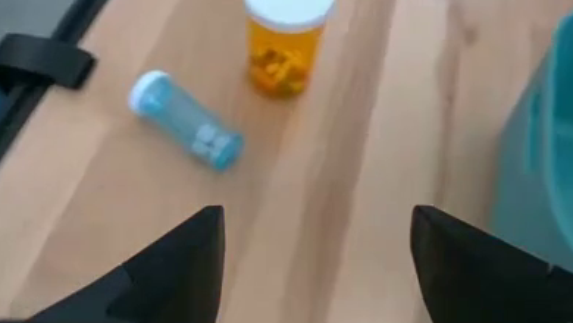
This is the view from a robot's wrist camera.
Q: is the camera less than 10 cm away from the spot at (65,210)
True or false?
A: False
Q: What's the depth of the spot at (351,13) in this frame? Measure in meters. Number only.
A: 0.317
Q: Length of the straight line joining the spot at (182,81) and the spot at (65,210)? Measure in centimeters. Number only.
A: 9.8
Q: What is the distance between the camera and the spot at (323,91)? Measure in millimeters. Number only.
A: 285
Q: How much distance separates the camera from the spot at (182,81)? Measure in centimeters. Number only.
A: 27.9
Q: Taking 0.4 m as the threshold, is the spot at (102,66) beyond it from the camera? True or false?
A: False
